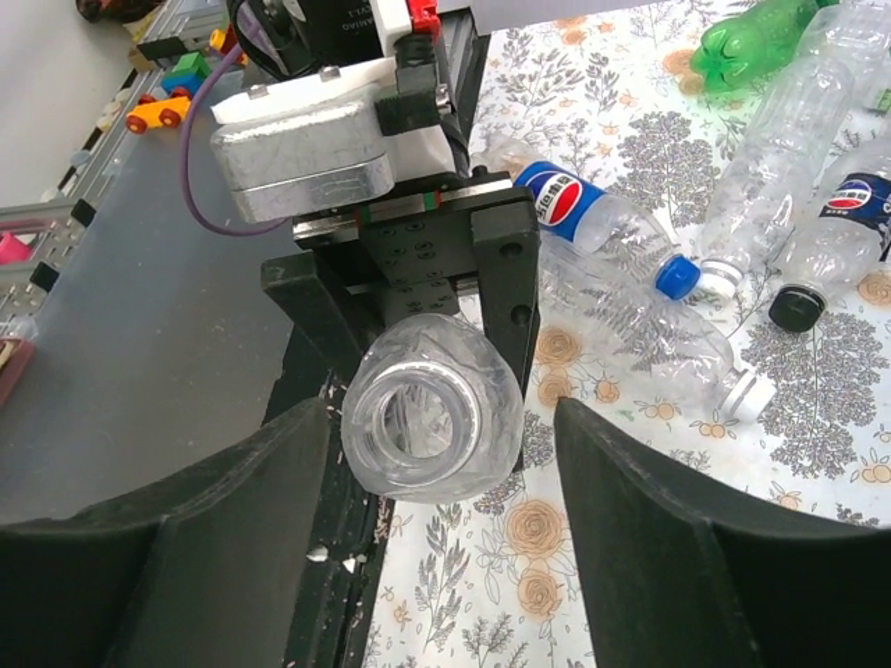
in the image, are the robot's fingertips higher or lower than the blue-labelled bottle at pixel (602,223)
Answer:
lower
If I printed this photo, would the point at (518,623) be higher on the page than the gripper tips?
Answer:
no
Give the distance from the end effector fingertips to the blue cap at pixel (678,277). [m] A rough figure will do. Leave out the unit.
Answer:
0.32
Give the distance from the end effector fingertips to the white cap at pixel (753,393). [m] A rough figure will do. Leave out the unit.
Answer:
0.28
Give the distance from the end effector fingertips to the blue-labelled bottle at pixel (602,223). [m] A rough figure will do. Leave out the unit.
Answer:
0.33
